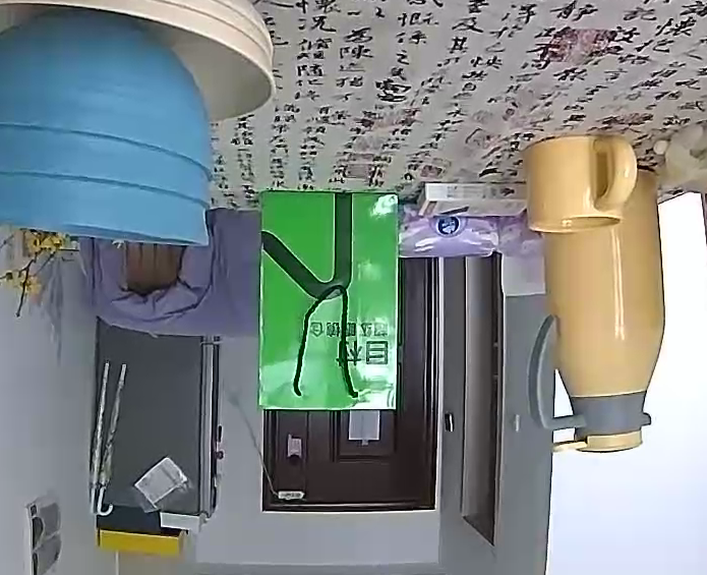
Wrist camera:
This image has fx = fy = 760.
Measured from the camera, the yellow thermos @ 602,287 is 798 millimetres away.
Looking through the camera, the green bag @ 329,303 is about 946 millimetres away.
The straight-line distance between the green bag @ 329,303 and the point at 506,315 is 3174 millimetres.
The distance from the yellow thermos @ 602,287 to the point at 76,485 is 2893 millimetres.
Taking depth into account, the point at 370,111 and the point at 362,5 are 197 millimetres apart.
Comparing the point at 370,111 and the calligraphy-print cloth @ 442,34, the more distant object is the point at 370,111.
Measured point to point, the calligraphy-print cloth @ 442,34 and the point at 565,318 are 463 millimetres apart.
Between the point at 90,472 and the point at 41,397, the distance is 826 millimetres.
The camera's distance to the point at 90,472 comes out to 3341 millimetres.
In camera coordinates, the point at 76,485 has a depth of 3130 millimetres.
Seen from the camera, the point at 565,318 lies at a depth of 821 millimetres.
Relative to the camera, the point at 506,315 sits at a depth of 4004 millimetres.
